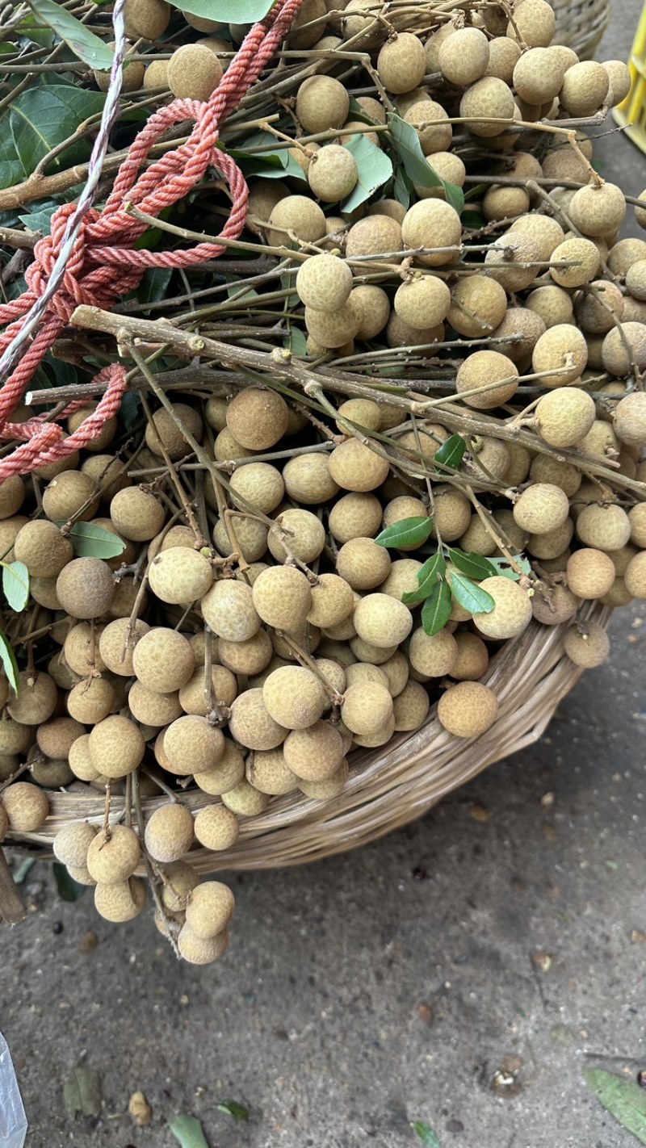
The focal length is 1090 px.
I'd like to know the distance between the woven bamboo basket at column 375, row 773 and the green leaf at column 420, row 161. Give it in inches.
=> 10.3 in
distance camera the woven bamboo basket at column 375, row 773
Give it in inches.
=> 19.1 in
Give me the range from the camera to the green leaf at column 420, row 161. Give it in inches.
=> 17.9 in
